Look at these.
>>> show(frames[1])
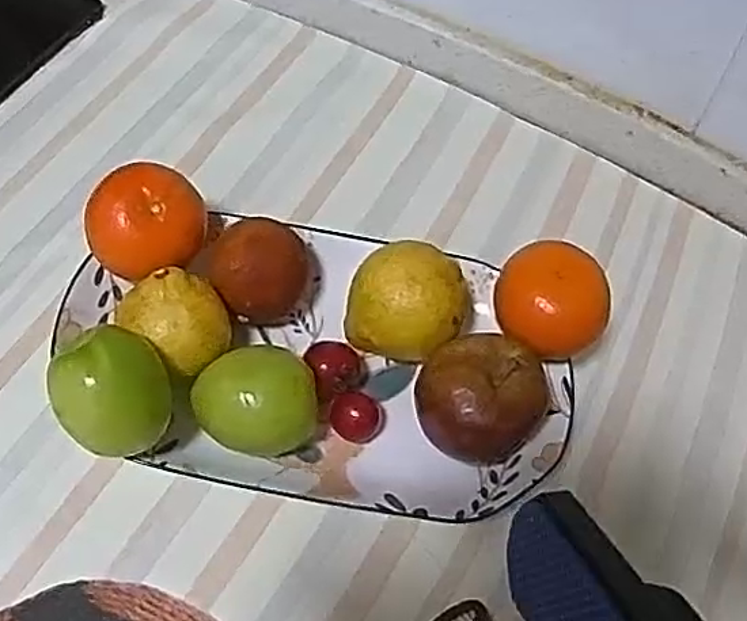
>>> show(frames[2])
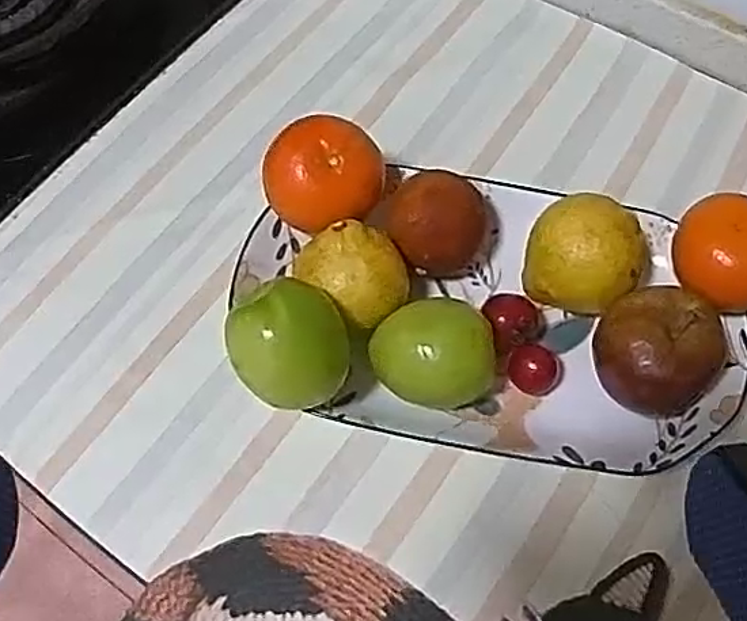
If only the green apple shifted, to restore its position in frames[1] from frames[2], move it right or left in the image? left
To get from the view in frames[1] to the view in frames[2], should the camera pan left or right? left
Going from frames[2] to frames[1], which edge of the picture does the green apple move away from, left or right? right
